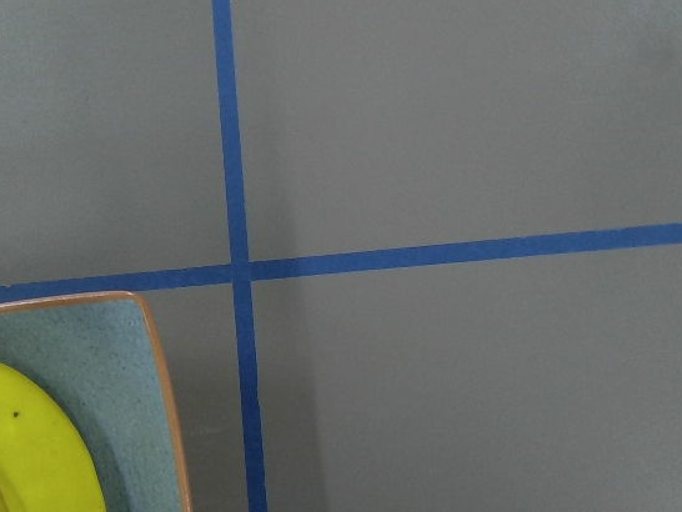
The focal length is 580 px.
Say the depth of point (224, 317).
about 31.1 centimeters
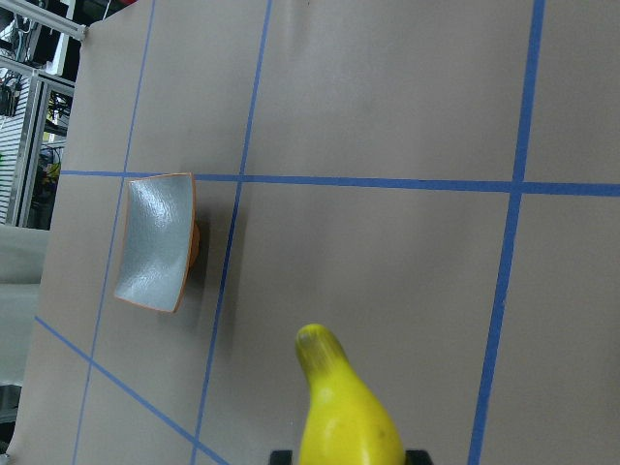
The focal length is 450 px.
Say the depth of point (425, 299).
about 44.5 centimeters
